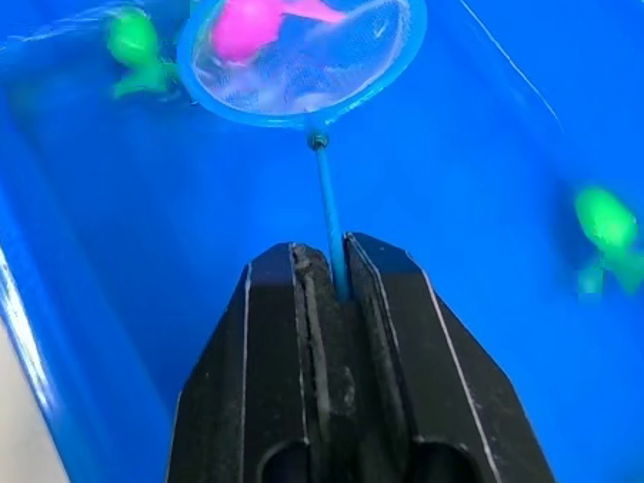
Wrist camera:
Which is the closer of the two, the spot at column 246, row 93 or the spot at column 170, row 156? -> The spot at column 246, row 93.
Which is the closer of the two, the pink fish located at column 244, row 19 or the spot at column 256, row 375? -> The spot at column 256, row 375.
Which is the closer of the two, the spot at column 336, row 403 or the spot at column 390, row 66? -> The spot at column 336, row 403.
